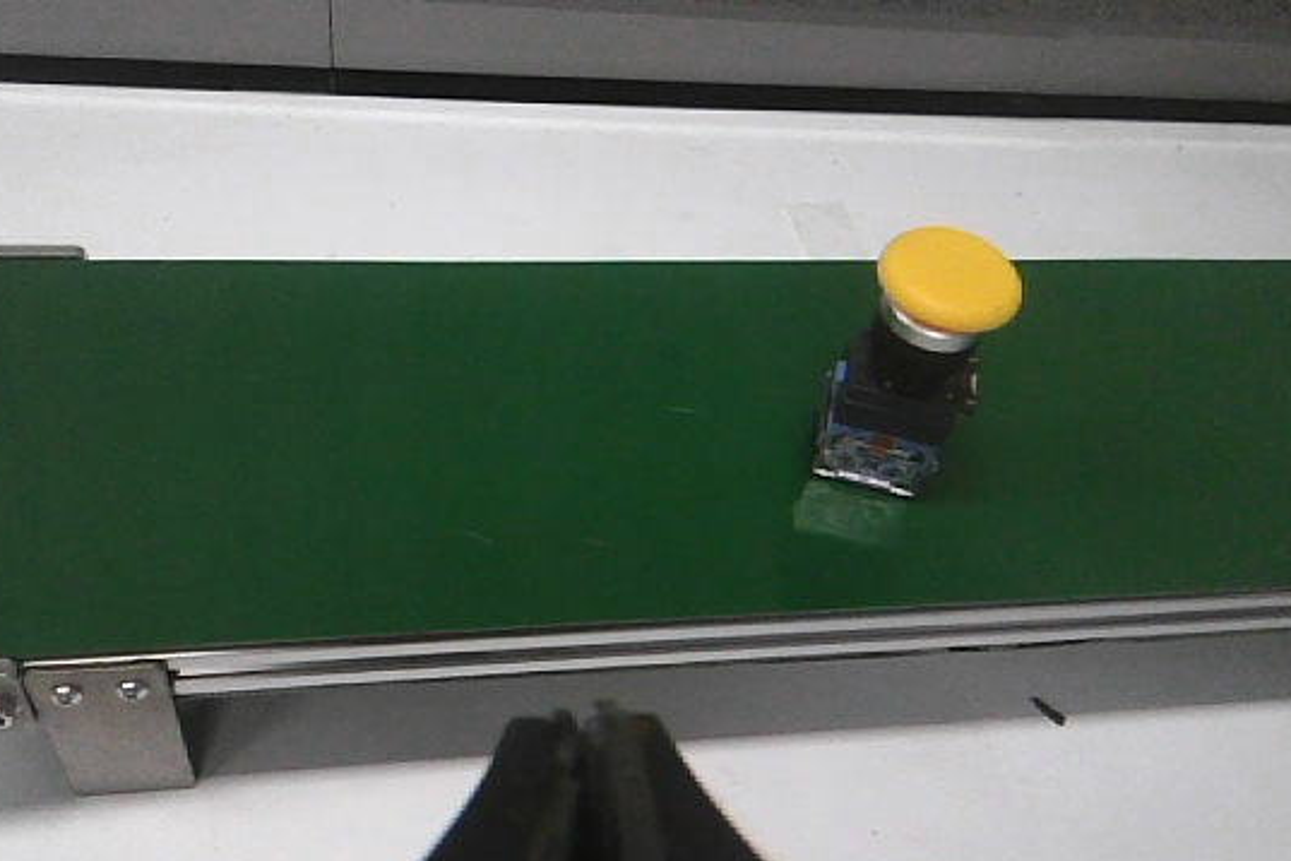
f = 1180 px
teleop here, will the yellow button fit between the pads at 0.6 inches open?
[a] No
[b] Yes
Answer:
a
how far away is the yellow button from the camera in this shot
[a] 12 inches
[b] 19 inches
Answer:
a
